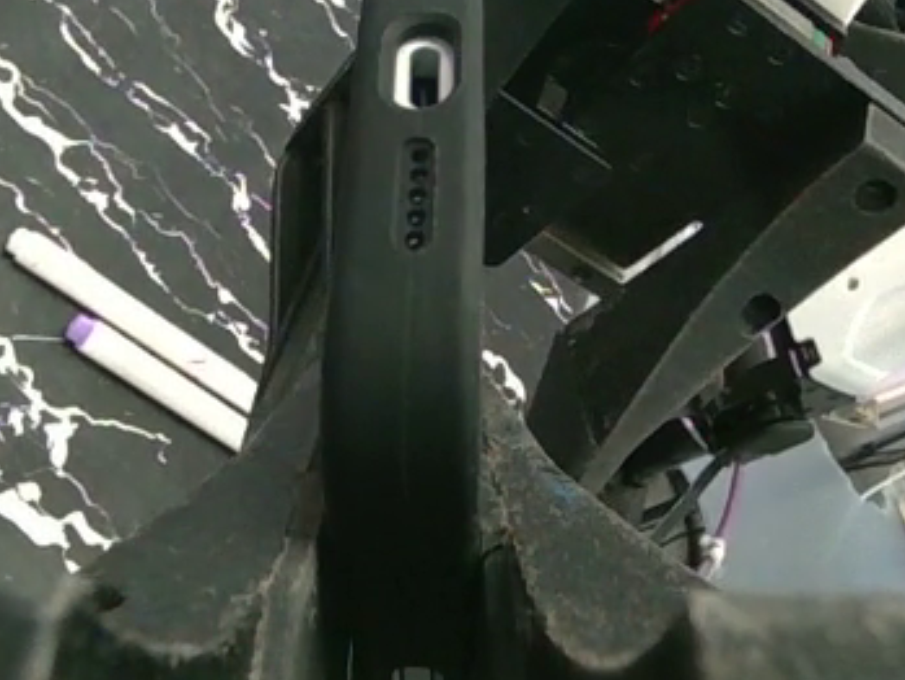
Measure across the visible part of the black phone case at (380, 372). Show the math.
True size ≈ 1.2 cm
Edges: (323, 372), (481, 374)
Apparent size = √((481 - 323)² + (374 - 372)²) = 158 px
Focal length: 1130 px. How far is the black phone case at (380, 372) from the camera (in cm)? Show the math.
Depth = focal length · true size / apparent size = 1130 · 1.2 / 158 = 8.6 cm
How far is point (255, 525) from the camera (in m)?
0.087
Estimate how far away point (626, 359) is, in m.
0.237
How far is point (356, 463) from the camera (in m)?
0.086
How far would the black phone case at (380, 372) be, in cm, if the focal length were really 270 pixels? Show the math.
Depth = focal length · true size / apparent size = 270 · 1.2 / 158 = 2.1 cm
